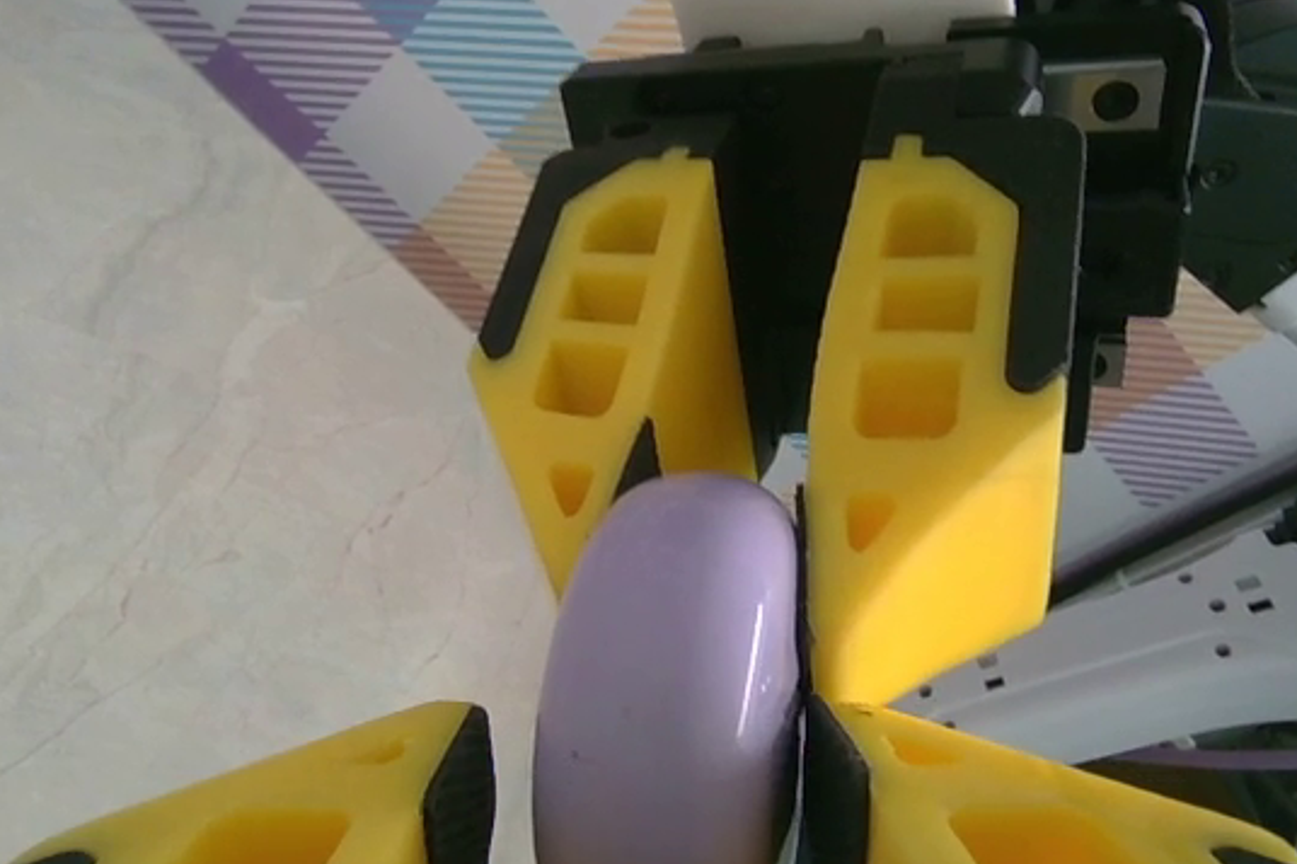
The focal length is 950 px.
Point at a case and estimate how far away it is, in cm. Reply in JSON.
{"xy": [669, 732], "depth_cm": 7.7}
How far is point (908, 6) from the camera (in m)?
0.141
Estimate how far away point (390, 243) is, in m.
0.700
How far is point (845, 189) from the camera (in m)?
0.145
